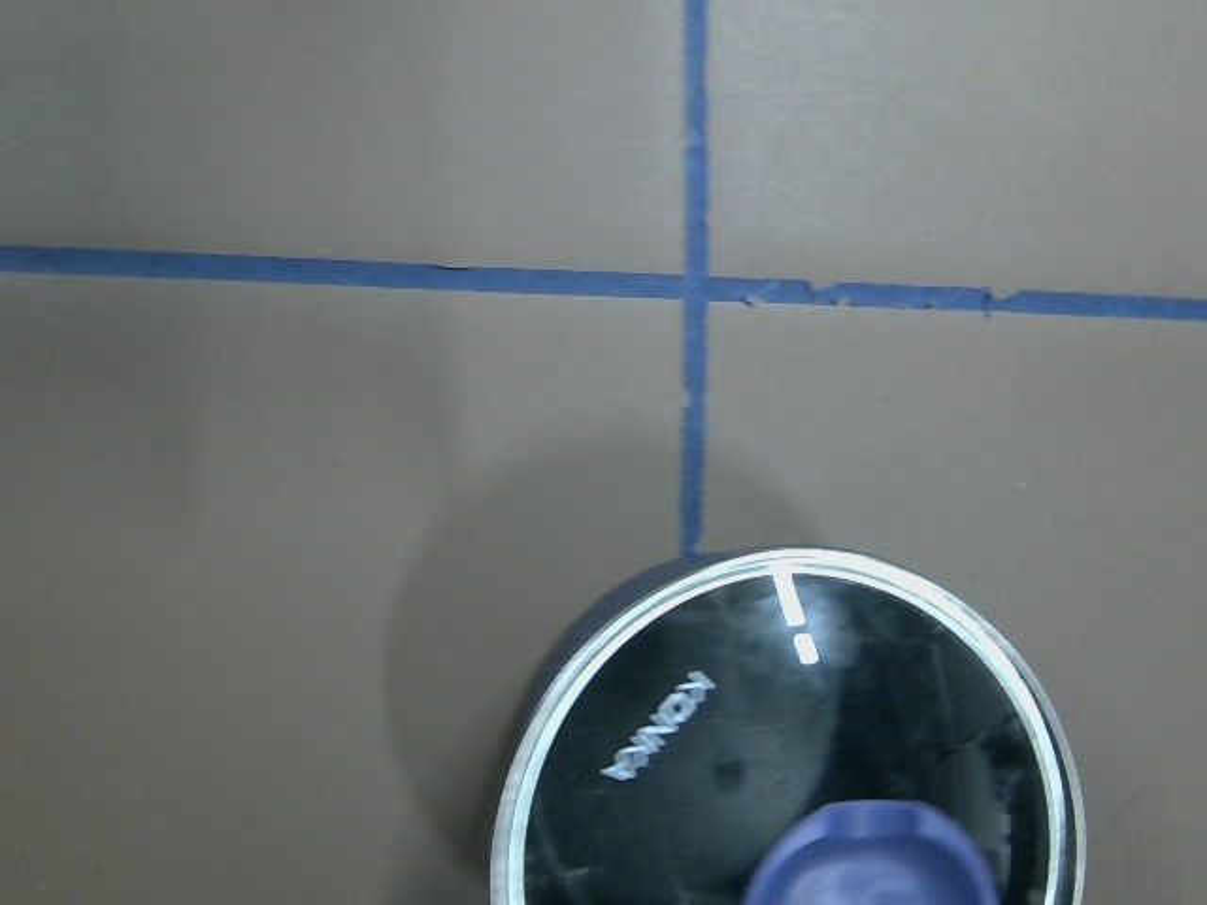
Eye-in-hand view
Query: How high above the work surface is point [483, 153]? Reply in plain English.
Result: It's 0.0 cm up.
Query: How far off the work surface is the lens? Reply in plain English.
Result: It's 34.6 cm up.
